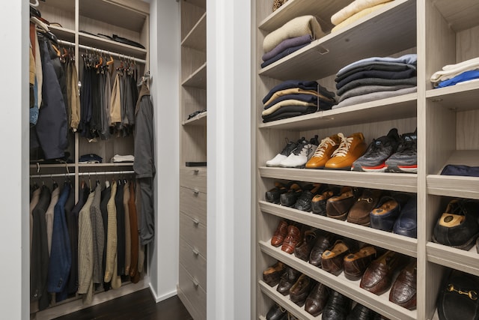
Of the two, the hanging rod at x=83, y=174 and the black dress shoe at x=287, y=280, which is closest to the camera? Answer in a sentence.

It looks like the black dress shoe is nearer.

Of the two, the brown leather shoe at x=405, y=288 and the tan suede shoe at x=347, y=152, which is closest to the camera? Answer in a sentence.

It looks like the brown leather shoe is nearer.

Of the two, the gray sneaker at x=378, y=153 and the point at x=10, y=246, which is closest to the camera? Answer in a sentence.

It looks like the point at x=10, y=246 is nearer.

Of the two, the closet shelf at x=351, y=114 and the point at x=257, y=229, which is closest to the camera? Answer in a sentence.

It looks like the closet shelf at x=351, y=114 is nearer.

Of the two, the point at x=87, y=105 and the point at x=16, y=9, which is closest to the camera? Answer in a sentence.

It looks like the point at x=16, y=9 is nearer.

